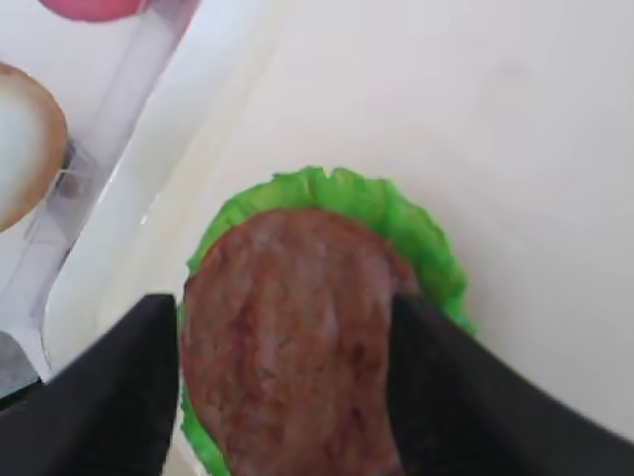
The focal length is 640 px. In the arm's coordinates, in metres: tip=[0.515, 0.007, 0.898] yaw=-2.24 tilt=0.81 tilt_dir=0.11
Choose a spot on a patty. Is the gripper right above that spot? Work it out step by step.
Patty: pixel (288, 299)
Going straight down, the gripper lands at: (485, 352)
Error right in the picture ≈ -0.055 m
Error up in the picture ≈ 0.016 m
Picture right, in the arm's axes = (cos(yaw), sin(yaw)) = (cos(-2.24), sin(-2.24)) = (-0.620, -0.784)
Picture up, in the arm's axes = (-sin(yaw), cos(yaw)) = (0.784, -0.620)
Move = error right × picture right + error up × picture up = -0.055 × (-0.620, -0.784) + 0.016 × (0.784, -0.620) = (0.047, 0.033) m
New position = tip + move = (0.515, 0.007) + (0.047, 0.033) = (0.562, 0.040) m
Distance to move = √(0.047² + 0.033²) = 0.057 m
Lined up (within 0.02 m)? 0.057 ≥ 0.02, so no
